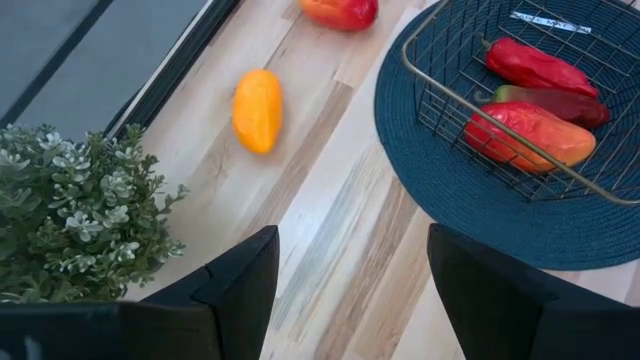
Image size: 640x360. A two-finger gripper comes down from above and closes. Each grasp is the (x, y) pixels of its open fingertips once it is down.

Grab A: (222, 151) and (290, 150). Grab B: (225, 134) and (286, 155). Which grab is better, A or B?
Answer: B

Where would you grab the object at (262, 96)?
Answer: [[230, 116], [292, 120]]

